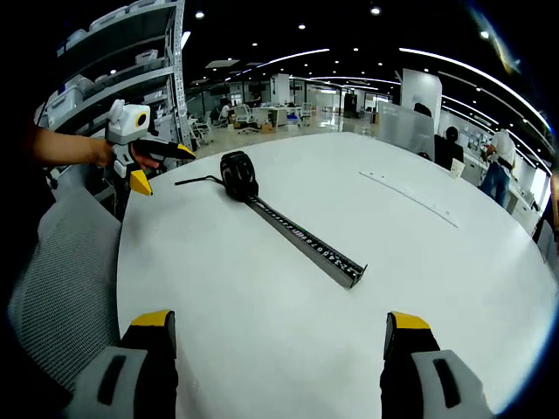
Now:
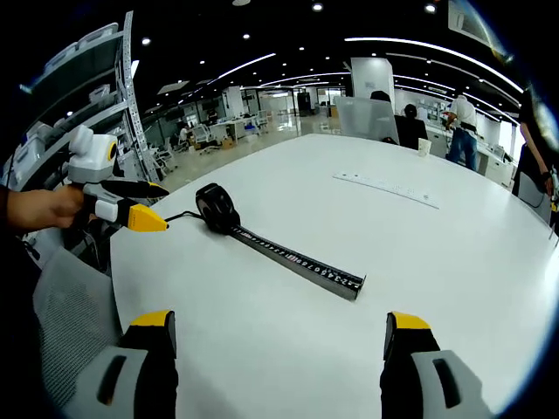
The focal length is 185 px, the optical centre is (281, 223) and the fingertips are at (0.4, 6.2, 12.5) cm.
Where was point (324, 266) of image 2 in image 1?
[327, 248]
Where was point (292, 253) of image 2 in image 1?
[299, 229]
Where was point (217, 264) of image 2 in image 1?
[225, 226]
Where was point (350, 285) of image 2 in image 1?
[349, 271]
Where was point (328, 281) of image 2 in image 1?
[328, 263]
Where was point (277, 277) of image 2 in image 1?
[280, 250]
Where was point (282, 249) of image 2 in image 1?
[291, 223]
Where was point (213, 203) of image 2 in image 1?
[235, 168]
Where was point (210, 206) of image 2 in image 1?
[231, 171]
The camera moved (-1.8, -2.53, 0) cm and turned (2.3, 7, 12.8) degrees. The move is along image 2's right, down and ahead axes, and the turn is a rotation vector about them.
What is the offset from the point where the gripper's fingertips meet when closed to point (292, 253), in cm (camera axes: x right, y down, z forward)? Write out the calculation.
Same point in image 1: (299, 229)
Lens distortion: small
Corrected for the turn = (299, 229) rotated by (-2.3, -7, -12.8) degrees = (278, 235)
Shift in y = 235 - 253 = -18 px
Pixels from centre = 235 - 223 = 12 px
Depth = (focal length × move down - pixels from centre × move ahead) / shift = (185 × (-2.53) - 12 × 0) / (-18) = (-468.05 - 0) / (-18) = -468.05 / (-18) = 26.0 cm
Right of the camera = (x - centre x) × depth / focal length = (292 - 281) × 26.0 / 185 = 1.5 cm
Down from the camera = (y - centre y) × depth / focal length = (253 - 223) × 26.0 / 185 = 4.2 cm
Offset = (right, down, depth) - fingertips = (1.5, 4.2, 26.0) - (0.4, 6.2, 12.5) = (1.1, -2.0, 13.5) cm
Between the fingers? no
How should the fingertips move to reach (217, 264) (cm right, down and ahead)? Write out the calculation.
Same point in image 1: (225, 226)
Lens distortion: too large to triangulate
Depth by eye ≈ 26.9 cm
Right of the camera ≈ -10.0 cm
Down from the camera ≈ 6.3 cm
Offset = (right, down, depth) - fingertips = (-10.0, 6.3, 26.9) - (0.4, 6.2, 12.5) = (-10.4, 0.1, 14.4) cm
Between the fingers? no
